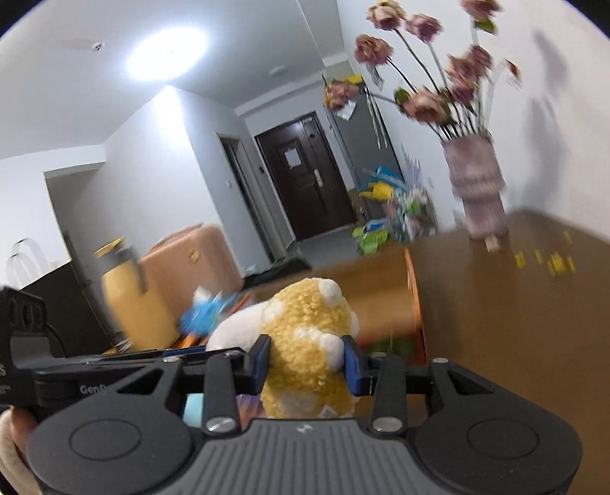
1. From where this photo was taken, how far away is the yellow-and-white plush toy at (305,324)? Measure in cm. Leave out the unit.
12.6
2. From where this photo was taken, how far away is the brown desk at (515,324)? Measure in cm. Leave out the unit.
28.2
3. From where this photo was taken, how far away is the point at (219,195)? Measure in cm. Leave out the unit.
297.5
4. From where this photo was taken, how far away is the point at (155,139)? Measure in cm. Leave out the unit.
262.1
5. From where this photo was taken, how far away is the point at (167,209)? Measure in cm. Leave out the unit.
288.3
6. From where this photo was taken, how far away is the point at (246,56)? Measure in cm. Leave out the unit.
248.2
